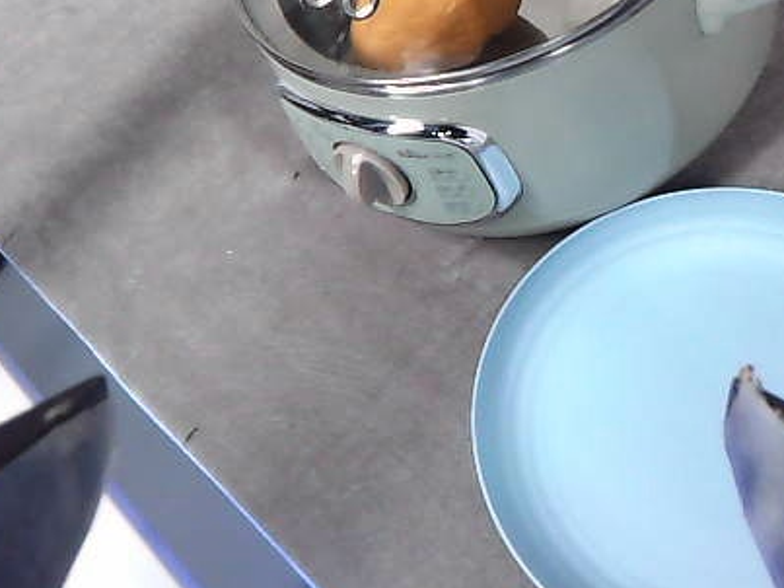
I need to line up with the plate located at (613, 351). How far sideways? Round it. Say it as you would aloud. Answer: Right: nine centimetres.
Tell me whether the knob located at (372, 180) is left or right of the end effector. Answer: Left.
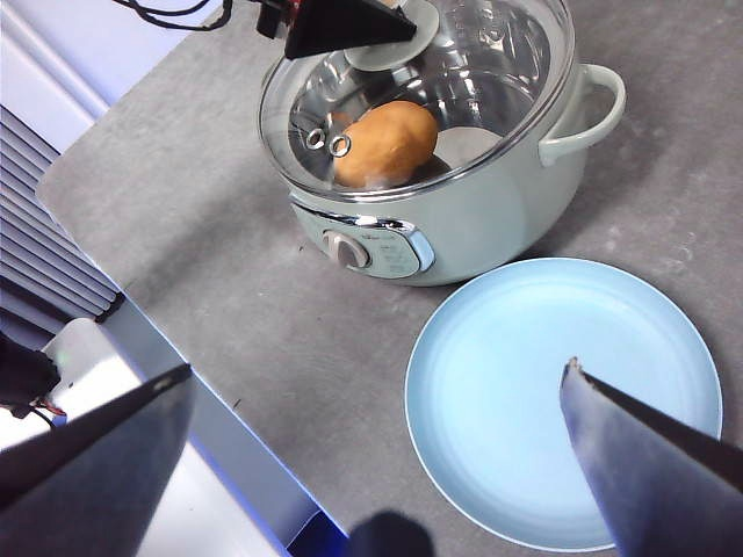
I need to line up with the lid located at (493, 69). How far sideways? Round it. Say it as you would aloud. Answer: Right: ten centimetres.
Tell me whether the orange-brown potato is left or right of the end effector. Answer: Right.
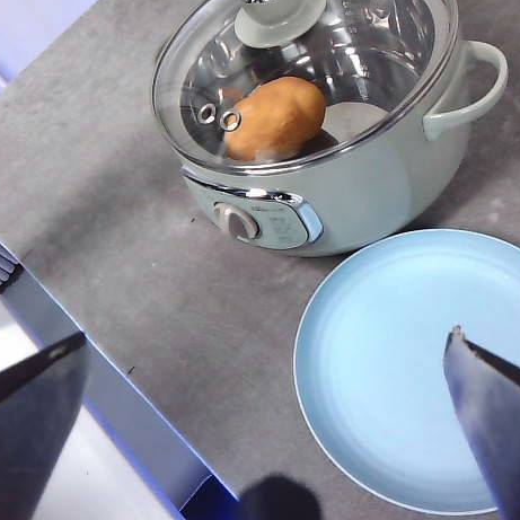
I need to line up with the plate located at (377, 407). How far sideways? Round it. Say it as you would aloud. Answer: Right: eight centimetres.
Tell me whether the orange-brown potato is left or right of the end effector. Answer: Right.
